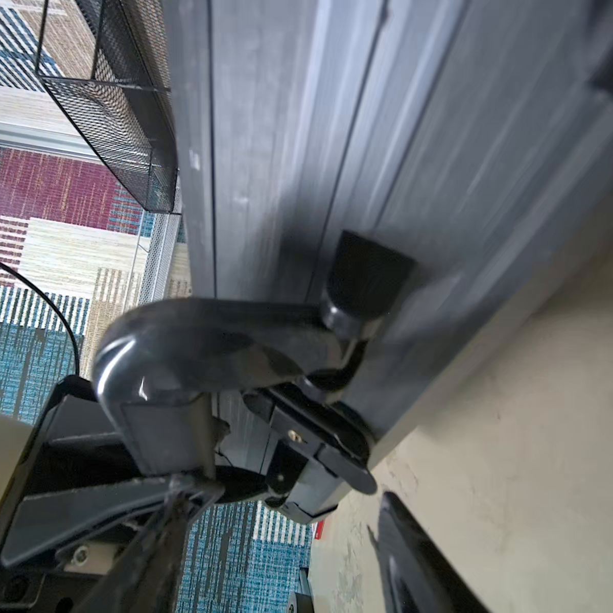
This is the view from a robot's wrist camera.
am I lined up on the latch at (314,443) to within 3cm
=> yes
find the forward offset of the latch at (314,443) from the fingertips along the approach axis
[centimetres] A rough figure will do. Leave out the unit.
=> 3
